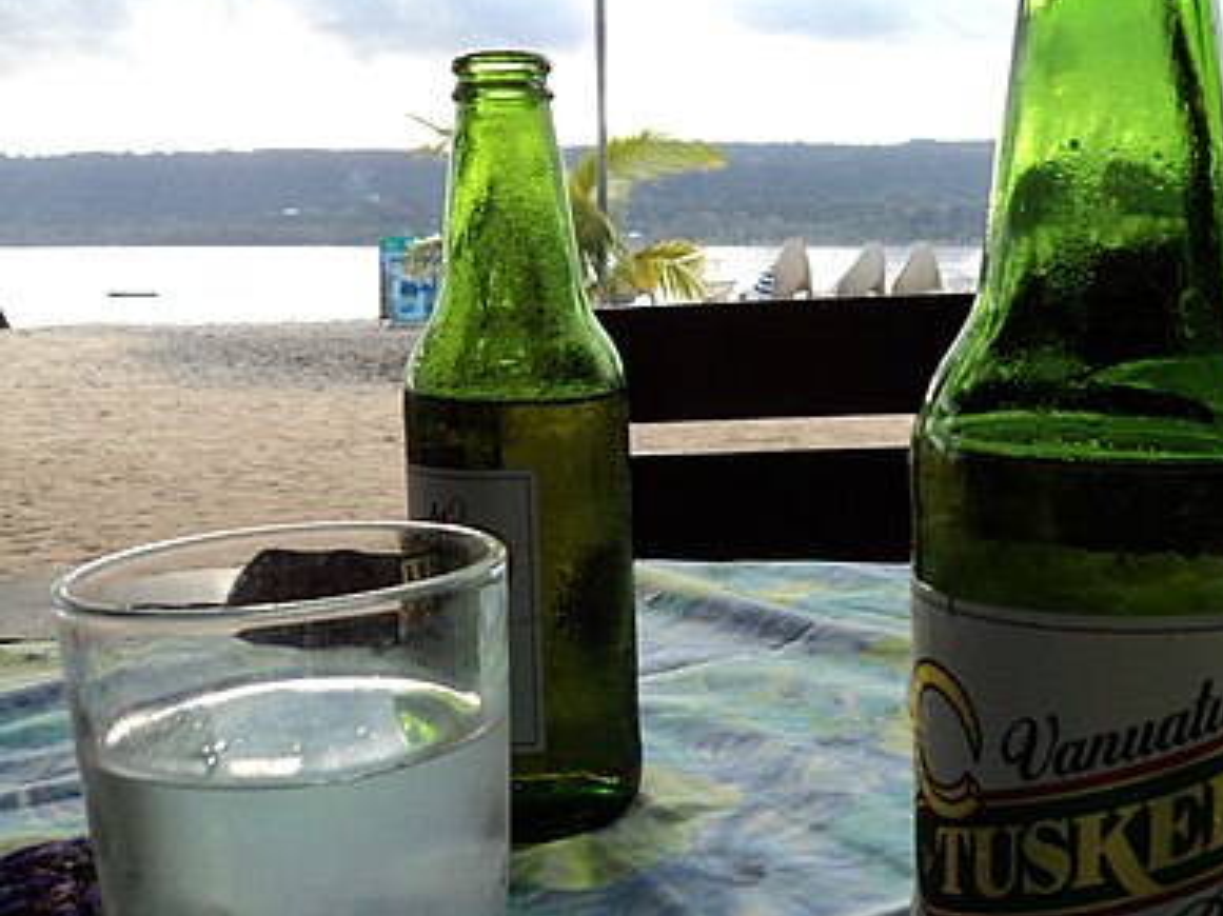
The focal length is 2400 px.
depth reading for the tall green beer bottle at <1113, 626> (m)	0.343
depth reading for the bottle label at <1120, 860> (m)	0.349
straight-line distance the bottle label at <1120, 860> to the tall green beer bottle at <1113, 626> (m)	0.035
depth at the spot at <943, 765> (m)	0.366
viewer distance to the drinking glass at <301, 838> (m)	0.374
